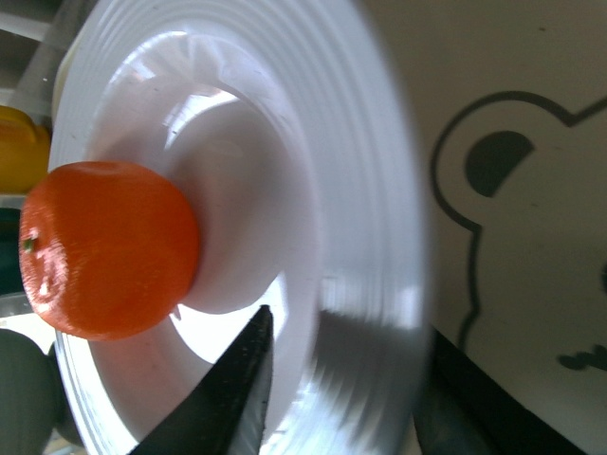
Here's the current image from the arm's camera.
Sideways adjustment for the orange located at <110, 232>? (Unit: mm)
left 75 millimeters
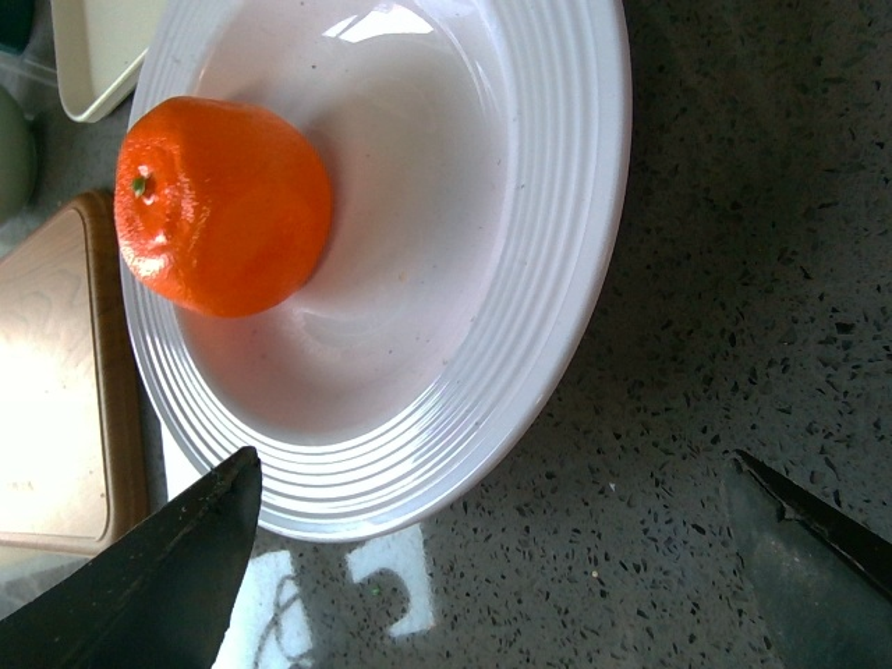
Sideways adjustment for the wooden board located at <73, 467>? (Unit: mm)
left 234 millimeters
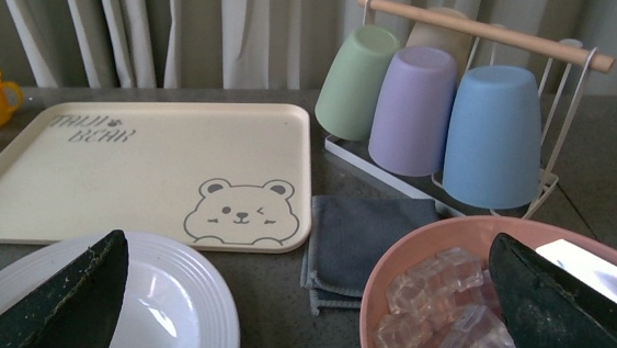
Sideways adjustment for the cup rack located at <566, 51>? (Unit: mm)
right 232 millimeters
